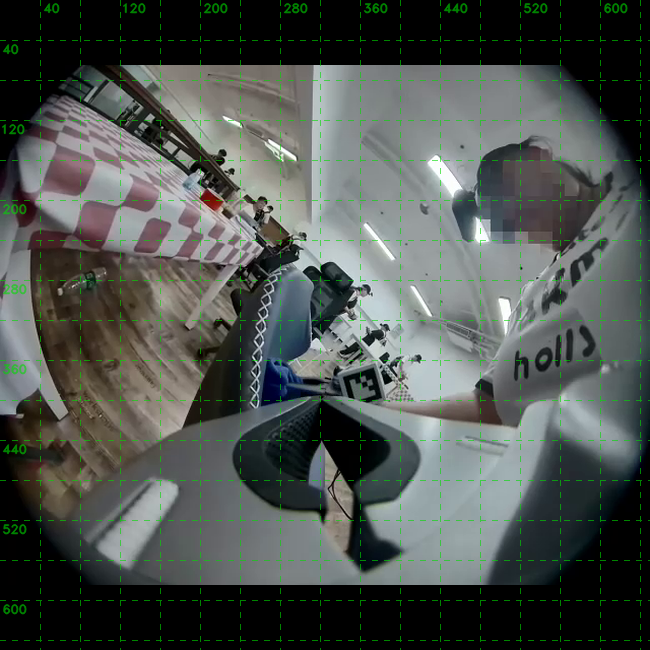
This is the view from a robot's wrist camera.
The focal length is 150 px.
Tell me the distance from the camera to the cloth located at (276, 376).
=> 26cm
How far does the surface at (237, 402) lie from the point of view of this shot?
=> 10cm
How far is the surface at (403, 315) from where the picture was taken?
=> 547cm
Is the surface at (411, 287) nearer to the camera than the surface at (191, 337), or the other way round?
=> The surface at (191, 337)
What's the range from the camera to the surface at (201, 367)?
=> 80cm
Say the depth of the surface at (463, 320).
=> 370cm
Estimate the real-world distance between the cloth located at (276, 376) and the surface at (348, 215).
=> 562cm
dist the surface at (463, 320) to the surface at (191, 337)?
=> 599cm
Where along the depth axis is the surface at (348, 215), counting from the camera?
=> 441cm
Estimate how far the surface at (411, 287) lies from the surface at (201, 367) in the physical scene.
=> 488cm
